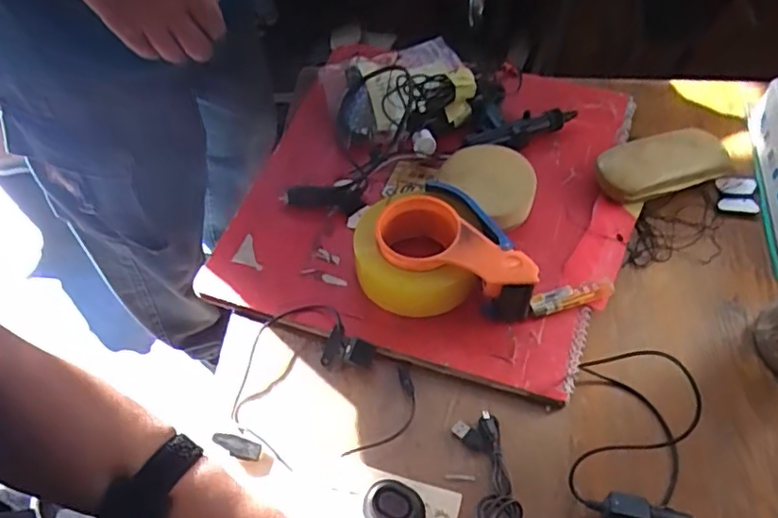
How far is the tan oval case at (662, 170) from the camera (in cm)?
63.4
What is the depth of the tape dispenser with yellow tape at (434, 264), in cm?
57.3
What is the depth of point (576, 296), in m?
0.563
